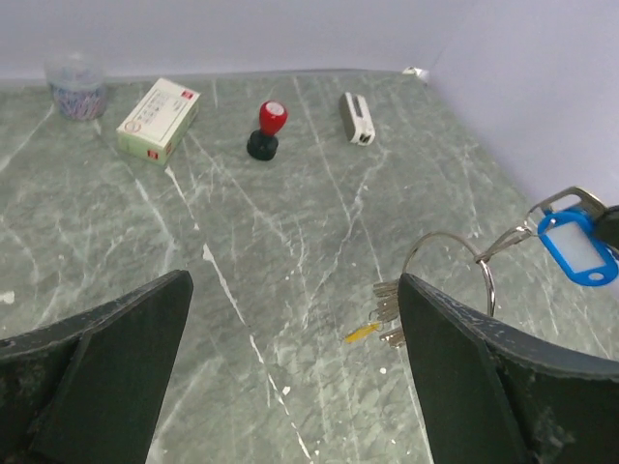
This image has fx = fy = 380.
What is the depth value of the spot at <522, 352>? (Unit: inches) Just the number. 2.9
Need depth of the spot at <366, 295> from the camera. (Unit: inches) Just the number. 17.9
What is the distance between the camera and the spot at <519, 407>? (Unit: inches) Just the number. 2.7
Estimate how far from the lens the spot at <250, 290> is. (Unit: inches) Just the number. 16.0
If you stretched a string from the spot at <250, 290> straight to the spot at <366, 295>, how long would it be? (Unit: inches) Just the number. 5.6
Give me the depth of the spot at <339, 116>. (Unit: inches) Just the number. 25.2
How far from the spot at <223, 94> is the spot at <519, 407>? (Unit: inches) Just the number. 22.8
What's the depth of the spot at <106, 220> in this frame? (Unit: inches) Just the number. 15.4
